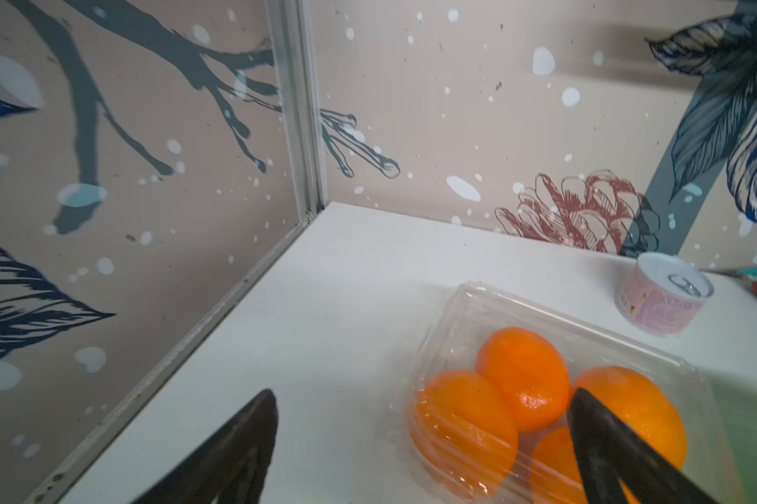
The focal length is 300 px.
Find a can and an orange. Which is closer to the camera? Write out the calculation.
Can: pixel (665, 289), depth ≈ 32.6 cm
Orange: pixel (521, 363), depth ≈ 23.2 cm
Comparison: 23.2 < 32.6
Answer: orange
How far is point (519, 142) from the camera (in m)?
0.461
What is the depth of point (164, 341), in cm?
32.4
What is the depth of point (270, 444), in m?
0.092
